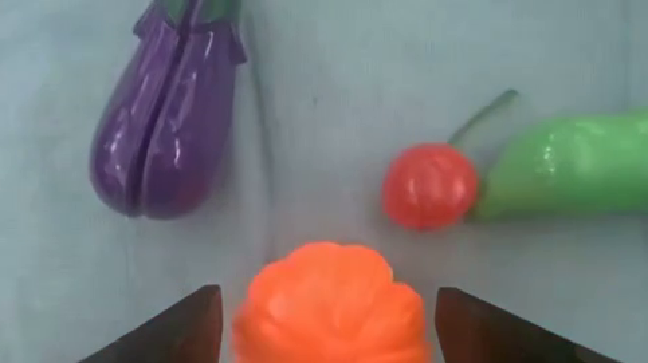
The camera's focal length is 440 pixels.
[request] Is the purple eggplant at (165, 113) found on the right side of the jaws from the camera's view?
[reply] Nope
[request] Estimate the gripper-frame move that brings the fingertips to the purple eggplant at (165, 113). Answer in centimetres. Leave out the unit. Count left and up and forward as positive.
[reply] (+4.1, +4.8, +1.0)
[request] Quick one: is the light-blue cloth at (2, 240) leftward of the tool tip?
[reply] Yep
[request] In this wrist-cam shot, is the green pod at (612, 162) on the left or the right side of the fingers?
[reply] right
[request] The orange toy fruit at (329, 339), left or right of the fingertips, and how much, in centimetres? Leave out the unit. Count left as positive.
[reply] +0.3
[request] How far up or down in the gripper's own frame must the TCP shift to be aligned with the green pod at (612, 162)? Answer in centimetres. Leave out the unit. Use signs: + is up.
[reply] +3.7
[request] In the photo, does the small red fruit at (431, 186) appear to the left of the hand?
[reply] Nope
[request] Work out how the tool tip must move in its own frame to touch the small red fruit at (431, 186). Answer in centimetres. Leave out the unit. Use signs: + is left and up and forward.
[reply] (-2.4, +2.9, +1.3)
